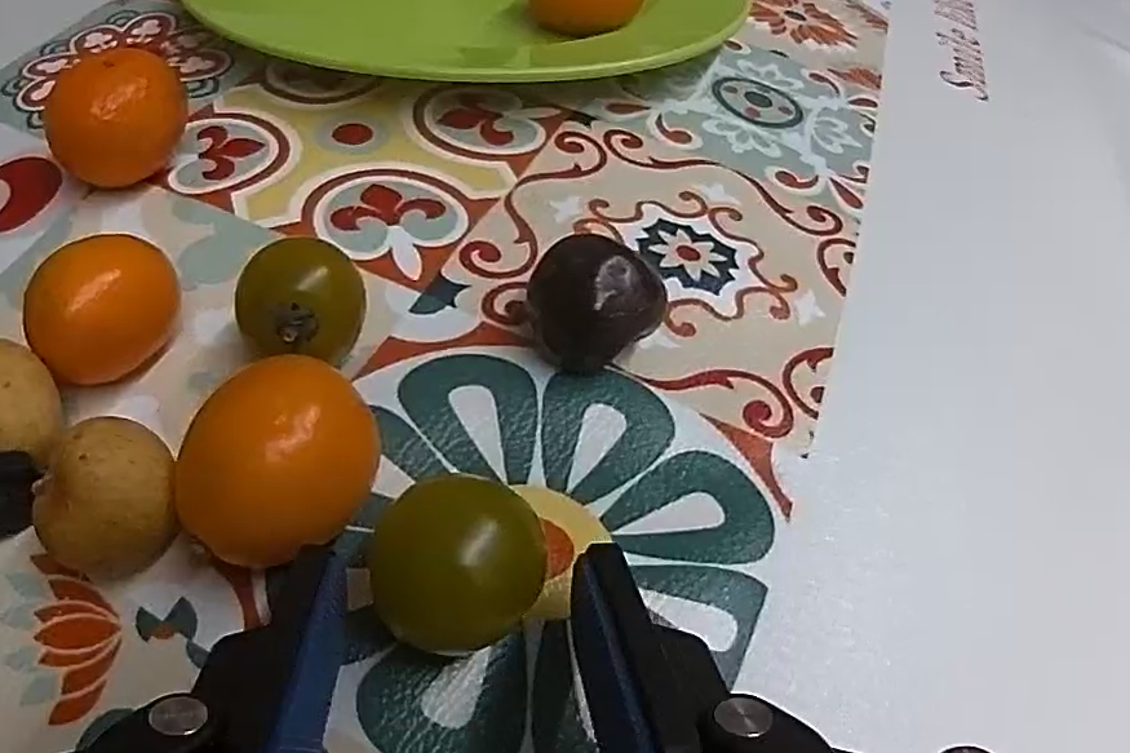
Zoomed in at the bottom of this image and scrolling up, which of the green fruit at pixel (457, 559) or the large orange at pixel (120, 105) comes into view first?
the green fruit
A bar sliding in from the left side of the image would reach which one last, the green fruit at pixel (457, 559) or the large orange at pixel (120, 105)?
the green fruit
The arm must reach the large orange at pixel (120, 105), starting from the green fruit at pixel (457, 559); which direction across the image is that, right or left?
left
